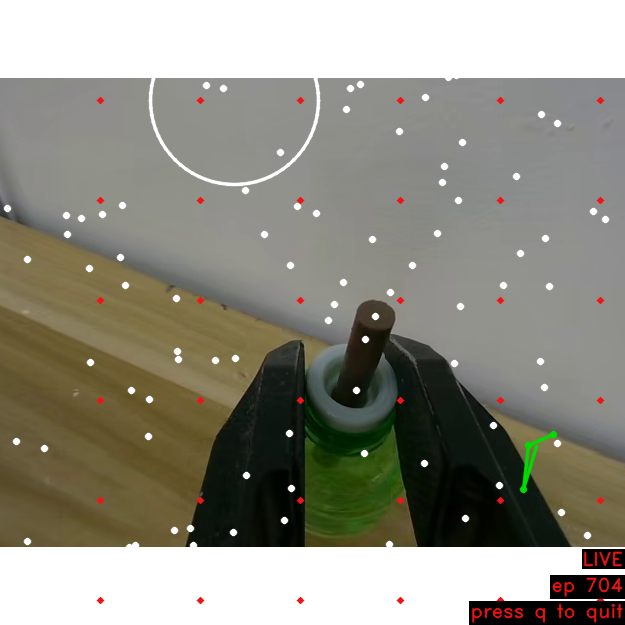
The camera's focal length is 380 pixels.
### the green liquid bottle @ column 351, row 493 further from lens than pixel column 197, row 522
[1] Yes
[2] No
1

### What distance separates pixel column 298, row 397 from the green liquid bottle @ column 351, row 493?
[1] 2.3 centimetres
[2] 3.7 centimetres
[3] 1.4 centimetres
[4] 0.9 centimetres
2

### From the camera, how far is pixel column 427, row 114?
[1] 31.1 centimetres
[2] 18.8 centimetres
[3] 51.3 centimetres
2

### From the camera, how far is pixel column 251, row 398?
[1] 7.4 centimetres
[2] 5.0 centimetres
1

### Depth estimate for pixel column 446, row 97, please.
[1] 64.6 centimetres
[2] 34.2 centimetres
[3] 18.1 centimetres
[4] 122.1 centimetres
3

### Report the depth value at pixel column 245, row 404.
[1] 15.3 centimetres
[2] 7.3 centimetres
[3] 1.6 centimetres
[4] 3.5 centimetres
2

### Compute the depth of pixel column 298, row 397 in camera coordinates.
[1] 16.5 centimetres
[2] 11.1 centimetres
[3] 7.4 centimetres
3

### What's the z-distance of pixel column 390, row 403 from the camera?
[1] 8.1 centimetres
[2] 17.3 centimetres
1

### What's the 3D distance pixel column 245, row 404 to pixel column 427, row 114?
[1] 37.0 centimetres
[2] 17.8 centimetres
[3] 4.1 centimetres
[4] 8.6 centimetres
2

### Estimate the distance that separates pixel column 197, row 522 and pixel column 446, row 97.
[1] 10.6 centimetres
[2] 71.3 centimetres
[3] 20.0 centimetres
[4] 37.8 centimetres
3

